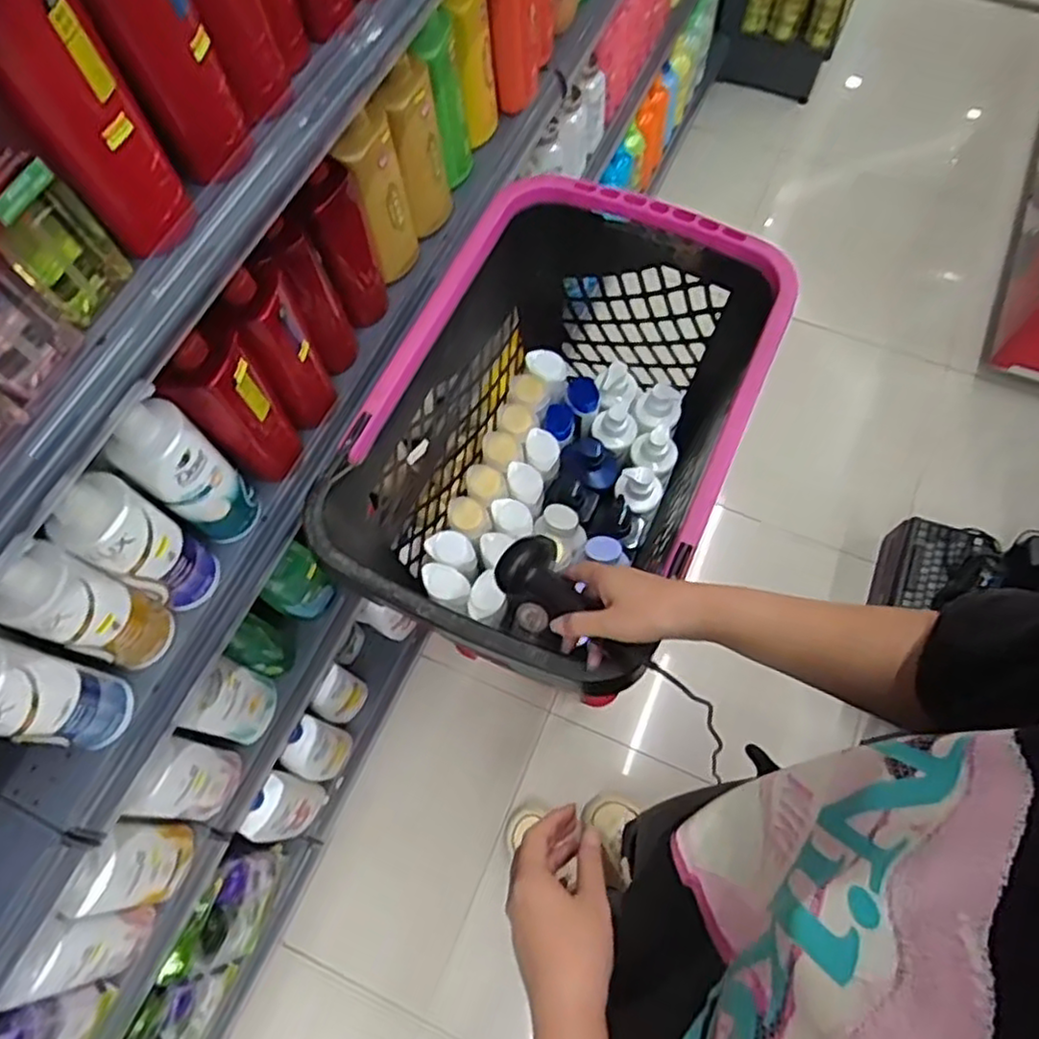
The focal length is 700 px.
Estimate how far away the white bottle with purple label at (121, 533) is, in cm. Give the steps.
Opposite edges: (62, 498), (214, 593)
Real size ≈ 17.6 cm
Size in pixels = √((214 - 62)² + (593 - 498)²) = 179 px
Depth = focal length · real size / size in pixels = 700 · 17.6 / 179 = 68.8 cm
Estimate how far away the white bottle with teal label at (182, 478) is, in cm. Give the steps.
Opposite edges: (122, 419), (253, 528)
Real size ≈ 17.6 cm
Size in pixels = √((253 - 122)² + (528 - 419)²) = 170 px
Depth = focal length · real size / size in pixels = 700 · 17.6 / 170 = 72.5 cm
